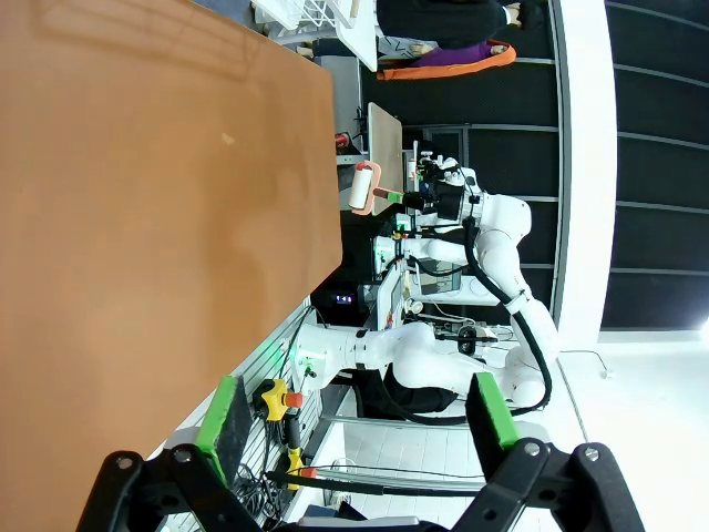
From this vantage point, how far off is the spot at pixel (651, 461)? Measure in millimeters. 1948 mm
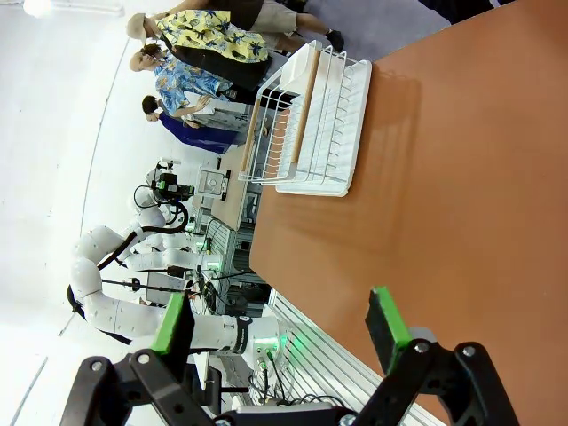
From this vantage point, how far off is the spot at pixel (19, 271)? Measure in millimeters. 4367 mm
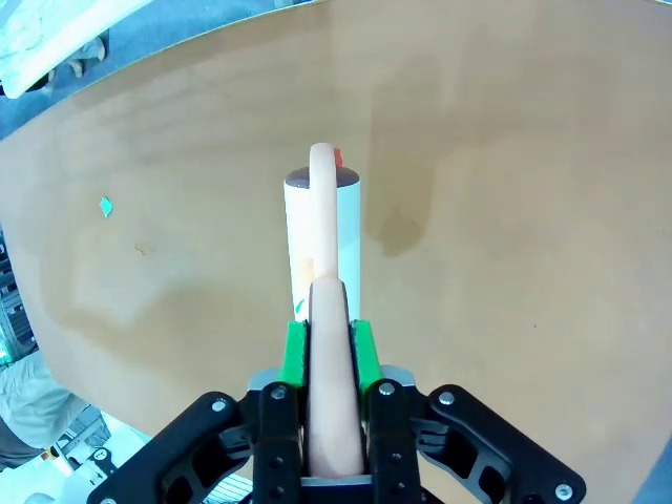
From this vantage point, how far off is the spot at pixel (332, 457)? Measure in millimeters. 98 mm
